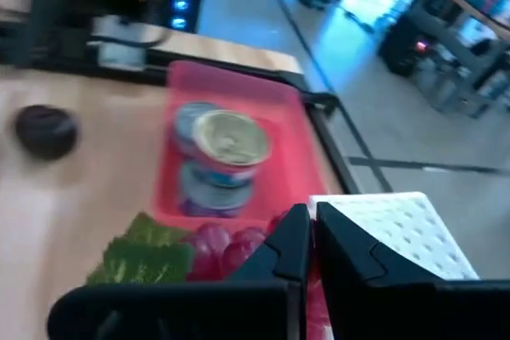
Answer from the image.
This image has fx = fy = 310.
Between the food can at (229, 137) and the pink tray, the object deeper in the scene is the pink tray.
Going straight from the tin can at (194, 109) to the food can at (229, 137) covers 0.110 m.
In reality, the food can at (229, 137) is 0.080 m wide.
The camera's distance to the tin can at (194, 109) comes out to 0.417 m.
